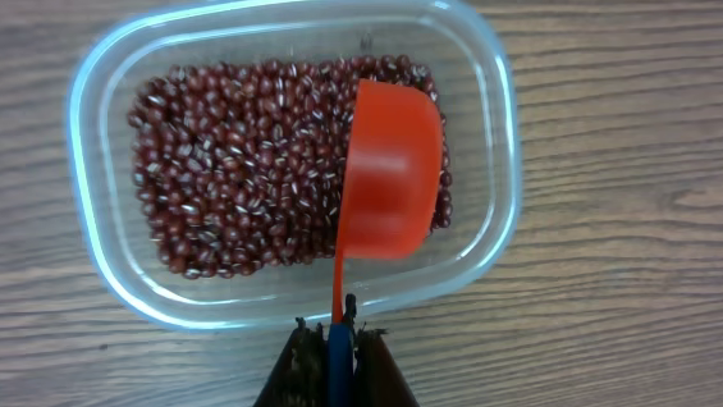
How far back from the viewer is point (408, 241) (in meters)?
0.149

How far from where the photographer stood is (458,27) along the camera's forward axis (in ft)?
0.739

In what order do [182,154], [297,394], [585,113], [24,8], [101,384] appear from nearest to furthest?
[297,394] → [182,154] → [24,8] → [101,384] → [585,113]

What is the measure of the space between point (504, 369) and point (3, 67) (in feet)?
1.026

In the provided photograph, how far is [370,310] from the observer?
0.233 meters

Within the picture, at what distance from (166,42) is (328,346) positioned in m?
0.188

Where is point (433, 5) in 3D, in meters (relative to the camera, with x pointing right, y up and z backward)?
(0.038, 0.106, -0.222)

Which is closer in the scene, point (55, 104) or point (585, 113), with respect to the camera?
point (55, 104)

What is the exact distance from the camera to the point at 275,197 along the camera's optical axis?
0.179m

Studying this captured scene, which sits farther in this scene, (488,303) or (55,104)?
(488,303)

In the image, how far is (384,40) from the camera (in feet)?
0.726

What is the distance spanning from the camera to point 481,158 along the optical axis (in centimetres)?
23.6

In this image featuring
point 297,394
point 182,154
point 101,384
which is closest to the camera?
point 297,394

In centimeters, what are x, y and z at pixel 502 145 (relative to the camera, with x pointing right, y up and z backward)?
(7.9, 3.3, -23.6)

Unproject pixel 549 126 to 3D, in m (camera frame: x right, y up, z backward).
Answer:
(0.108, 0.044, -0.240)

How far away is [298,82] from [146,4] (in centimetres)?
9.6

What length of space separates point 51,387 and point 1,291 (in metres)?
0.056

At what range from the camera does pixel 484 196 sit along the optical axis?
23.8 cm

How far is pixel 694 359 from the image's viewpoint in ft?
0.885

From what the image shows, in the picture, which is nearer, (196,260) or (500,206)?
(196,260)

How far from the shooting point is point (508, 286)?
0.245 metres

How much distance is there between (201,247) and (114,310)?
0.083 meters

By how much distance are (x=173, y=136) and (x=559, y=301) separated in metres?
0.230
